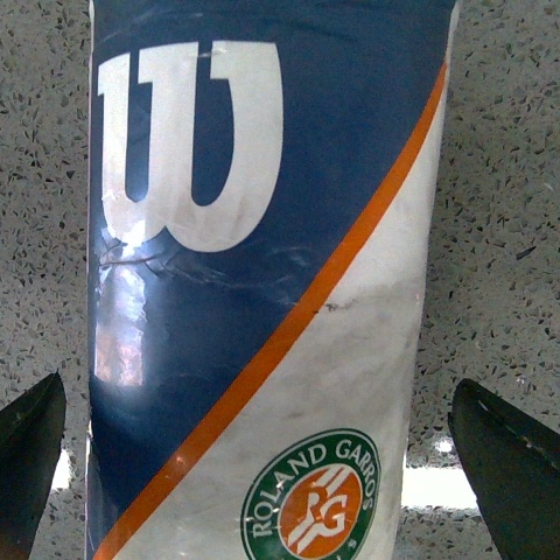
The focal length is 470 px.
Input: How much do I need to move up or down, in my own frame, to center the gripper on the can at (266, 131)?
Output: 56mm up.
